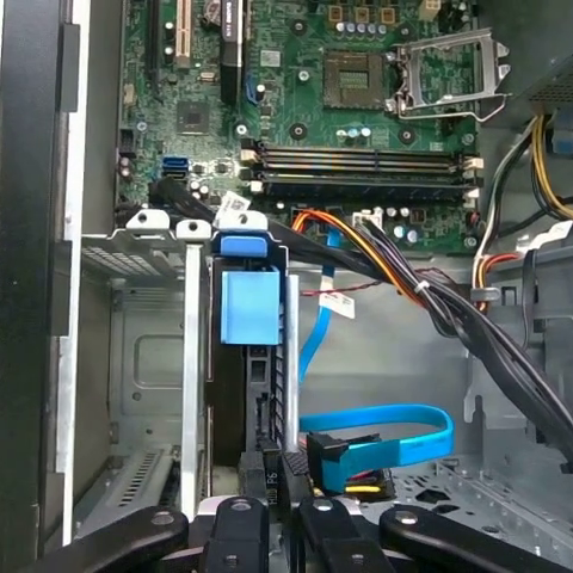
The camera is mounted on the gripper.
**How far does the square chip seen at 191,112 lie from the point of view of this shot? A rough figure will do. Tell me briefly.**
Looking through the camera, the square chip seen at 191,112 is about 32cm away.

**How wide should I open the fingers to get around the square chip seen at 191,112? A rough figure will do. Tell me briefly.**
The square chip seen at 191,112 is approximately 2cm in width.

